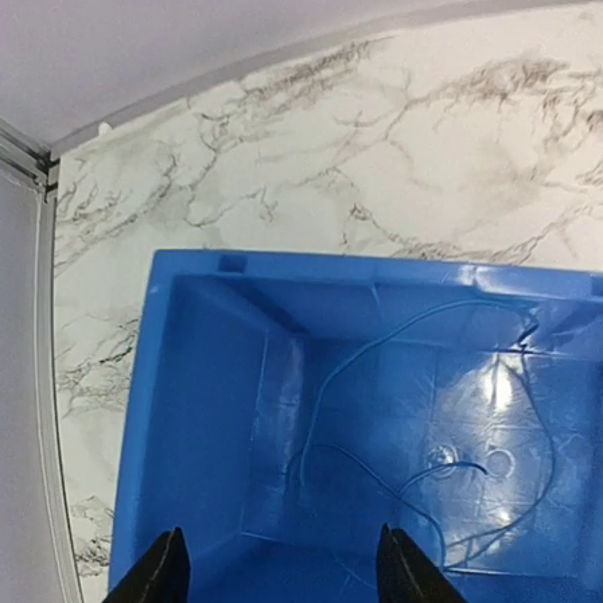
Tell me the sideways offset of the bare marble relative to the end effector. Roughly is fine.
Right 161 mm.
lateral delta fingertips to the blue bin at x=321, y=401
Roughly is fine.
Right 24 mm.
Would the gripper still be short of the blue bin after advancing 90 mm in the direction it points?
Yes.
How far away from the viewer does the bare marble sit? Roughly is fine.
253 mm.
Looking at the wrist feed, should the fingers be moved up or down to point at the bare marble?
Up.
